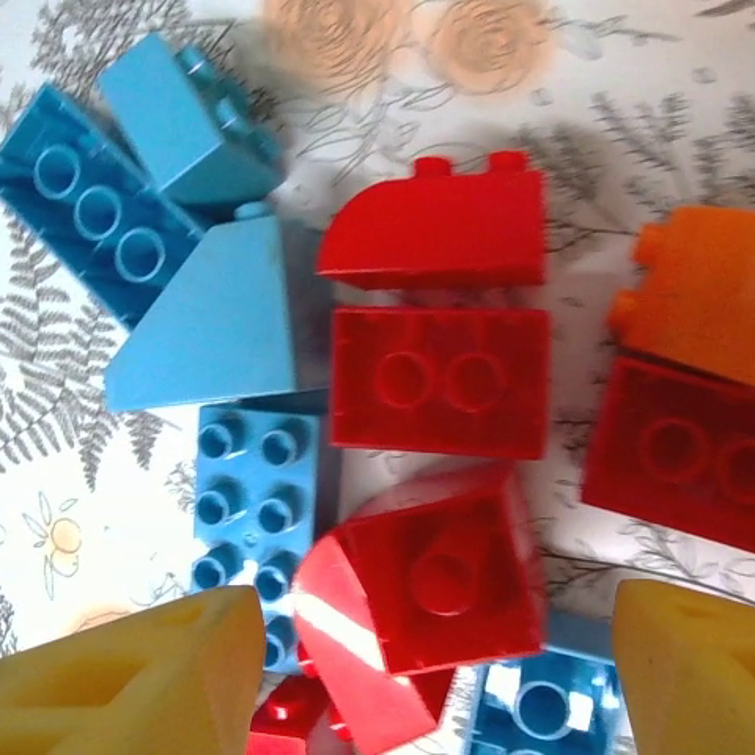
Would light from a torch held at the light blue lego at x=180, y=110 have to travel right or left across the picture to reach the orange lego at x=725, y=305?
Right
Which side of the light blue lego at x=180, y=110, right or left in the camera view, faces away from the red lego at x=735, y=464?
Left
Pulling the orange lego at x=725, y=305 toward the side edge of the photo it's farthest from: left or right?
Left
If the camera turned toward the red lego at x=735, y=464 and badly overshot, from which edge of the view would the red lego at x=735, y=464 leave, left or right?
Left
